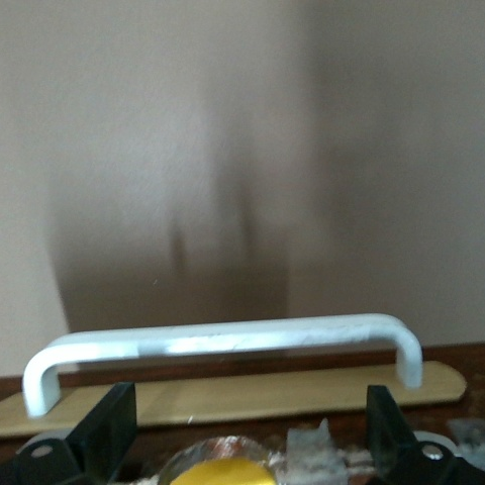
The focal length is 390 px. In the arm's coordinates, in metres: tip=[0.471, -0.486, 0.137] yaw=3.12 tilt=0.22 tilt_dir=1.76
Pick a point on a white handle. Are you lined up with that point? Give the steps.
White handle: pixel (351, 328)
Going straight down, the gripper lands at: (253, 346)
Error right in the picture ~ 0.042 m
Error up in the picture ~ 0.026 m
Picture right, in the arm's axes = (cos(yaw), sin(yaw)) = (cos(3.12), sin(3.12)) = (-1.000, 0.022)
Picture up, in the arm's axes = (-sin(yaw), cos(yaw)) = (-0.022, -1.000)
Move = error right * picture right + error up * picture up = 0.042 * (-1.000, 0.022) + 0.026 * (-0.022, -1.000) = (-0.043, -0.025) m
New position = tip + move = (0.471, -0.486) + (-0.043, -0.025) = (0.428, -0.511) m
Length of the move = sqrt((-0.043)**2 + (-0.025)**2) = 0.050 m
Lined up (within 0.02 m)? 0.050 >= 0.02, so no
